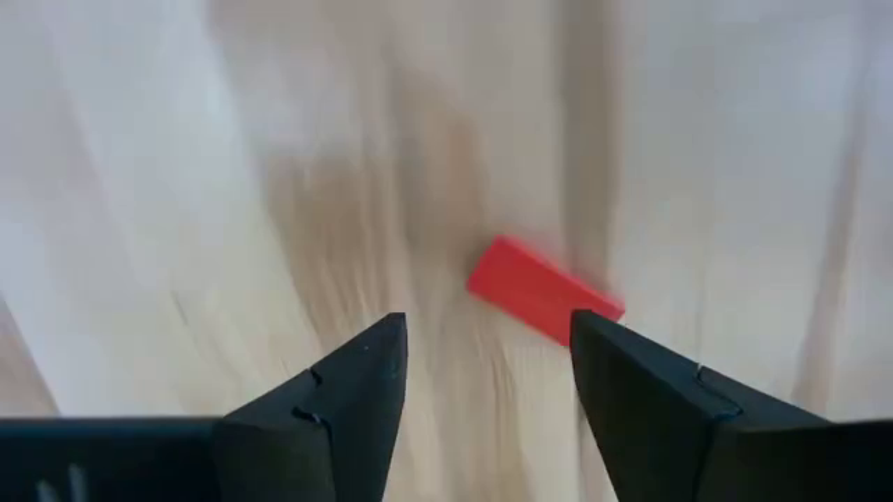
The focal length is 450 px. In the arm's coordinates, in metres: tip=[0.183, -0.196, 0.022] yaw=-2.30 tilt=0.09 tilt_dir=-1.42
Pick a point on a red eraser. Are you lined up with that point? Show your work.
Red eraser: pixel (516, 279)
Where the gripper would land: (477, 288)
Error right in the image ≈ 0.012 m
Error up in the image ≈ 0.003 m
Image right, in the arm's axes = (cos(yaw), sin(yaw)) = (cos(-2.30), sin(-2.30)) = (-0.666, -0.746)
Image up, in the arm's axes = (-sin(yaw), cos(yaw)) = (0.746, -0.666)
Move = error right × image right + error up × image up = 0.012 × (-0.666, -0.746) + 0.003 × (0.746, -0.666) = (-0.006, -0.011) m
Goal = tip + move = (0.183, -0.196) + (-0.006, -0.011) = (0.177, -0.207) m
Length of the move = √((-0.006)² + (-0.011)²) = 0.013 m
Lined up (within 0.02 m)? 0.013 < 0.02, so yes
